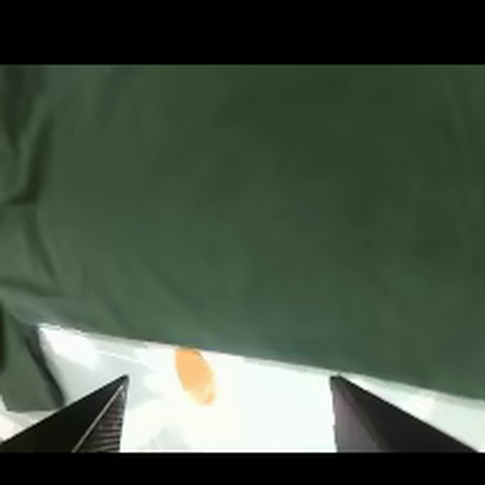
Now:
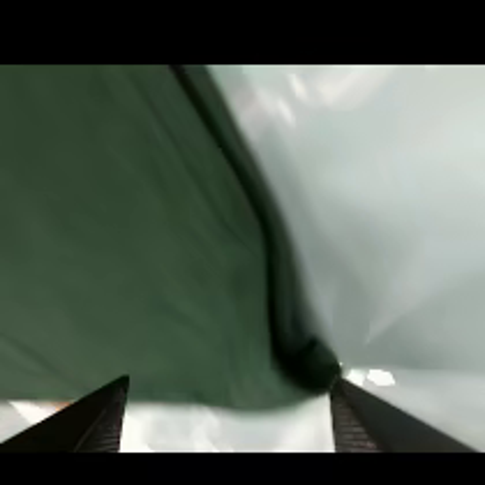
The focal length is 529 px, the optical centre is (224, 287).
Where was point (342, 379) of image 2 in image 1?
on the gripper
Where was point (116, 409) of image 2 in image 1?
on the gripper
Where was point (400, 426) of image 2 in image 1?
on the gripper
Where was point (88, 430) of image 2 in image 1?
on the gripper
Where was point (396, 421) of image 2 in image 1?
on the gripper
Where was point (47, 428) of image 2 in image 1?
on the gripper
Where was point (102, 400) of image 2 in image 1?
on the gripper
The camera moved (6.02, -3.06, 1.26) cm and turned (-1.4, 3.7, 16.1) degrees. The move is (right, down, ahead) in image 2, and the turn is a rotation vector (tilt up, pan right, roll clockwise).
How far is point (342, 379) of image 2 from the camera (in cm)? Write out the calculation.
Same point in image 1: it moves with the camera, so can't triangulate
Depth by eye ≈ 18.8 cm
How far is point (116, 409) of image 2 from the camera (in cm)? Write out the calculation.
Same point in image 1: it moves with the camera, so can't triangulate
Depth by eye ≈ 17.6 cm
